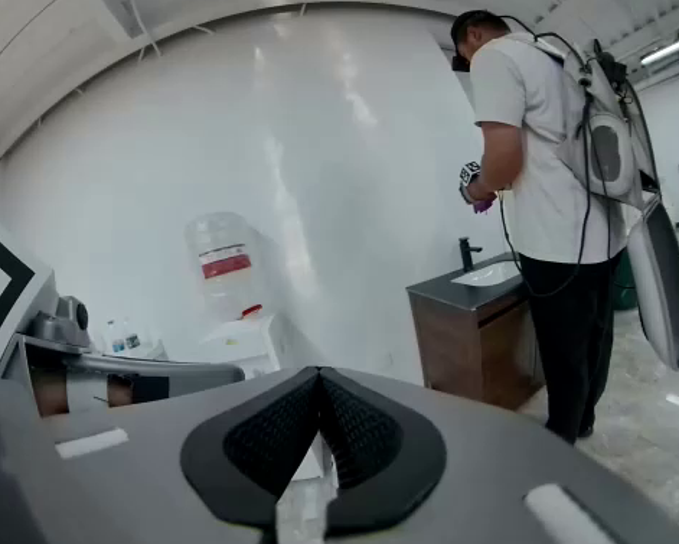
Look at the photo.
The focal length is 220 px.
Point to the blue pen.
I don't see the blue pen anywhere in the frame.

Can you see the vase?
no

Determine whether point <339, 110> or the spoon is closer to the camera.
I can't find the spoon in this picture.

